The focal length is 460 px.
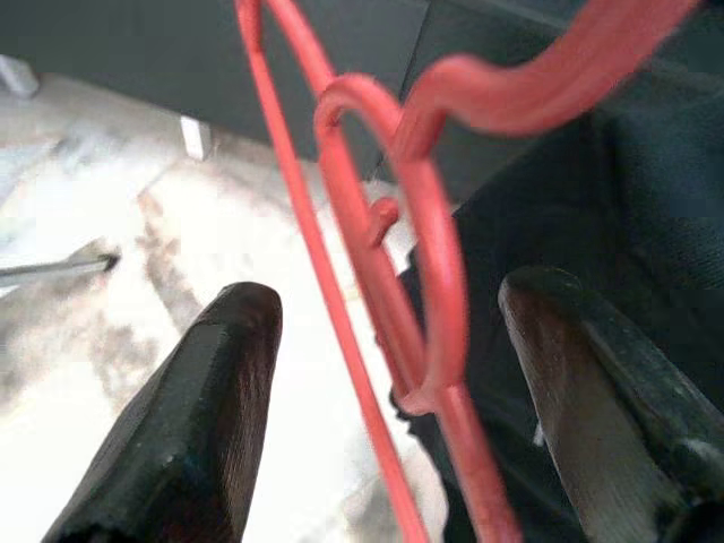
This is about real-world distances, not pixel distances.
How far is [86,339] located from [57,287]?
0.382ft

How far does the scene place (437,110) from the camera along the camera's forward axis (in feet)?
0.229

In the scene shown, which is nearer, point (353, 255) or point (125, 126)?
point (353, 255)

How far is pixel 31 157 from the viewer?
0.901 meters

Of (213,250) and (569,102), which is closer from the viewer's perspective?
(569,102)

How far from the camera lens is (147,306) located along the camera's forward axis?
821 mm

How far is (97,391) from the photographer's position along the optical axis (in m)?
0.747

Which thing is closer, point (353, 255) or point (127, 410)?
point (127, 410)

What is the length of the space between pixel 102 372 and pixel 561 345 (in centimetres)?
84.7

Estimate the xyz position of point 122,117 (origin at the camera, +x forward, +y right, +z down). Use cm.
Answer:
(97.9, -52.4, -33.0)

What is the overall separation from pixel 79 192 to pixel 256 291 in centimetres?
97.2

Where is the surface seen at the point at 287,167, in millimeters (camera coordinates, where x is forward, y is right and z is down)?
(206, -35, -46)

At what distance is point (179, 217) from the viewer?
0.906 metres

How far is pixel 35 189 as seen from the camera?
0.875 metres

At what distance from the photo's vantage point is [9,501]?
0.662 meters

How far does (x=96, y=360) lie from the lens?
0.767 m

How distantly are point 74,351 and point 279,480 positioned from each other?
16.15 inches

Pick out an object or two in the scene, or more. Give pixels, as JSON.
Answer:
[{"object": "red hanger", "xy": [425, 261]}]
